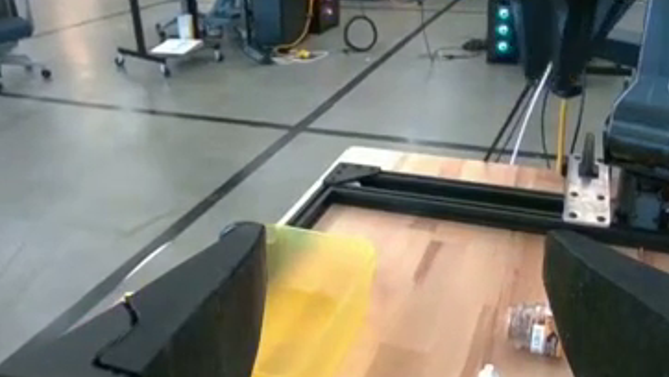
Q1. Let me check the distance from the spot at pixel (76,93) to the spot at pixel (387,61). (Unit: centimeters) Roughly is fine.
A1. 213

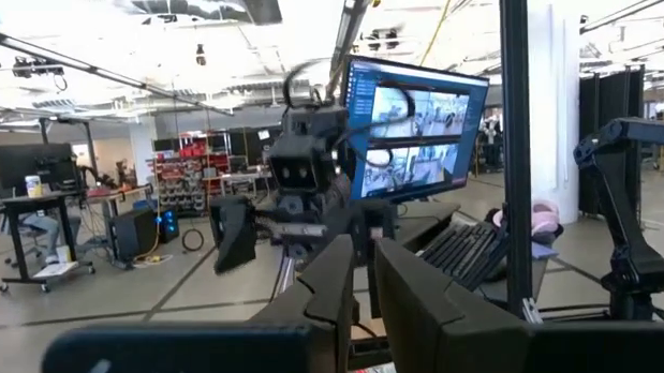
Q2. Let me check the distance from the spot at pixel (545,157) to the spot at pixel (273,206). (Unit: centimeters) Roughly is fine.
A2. 321

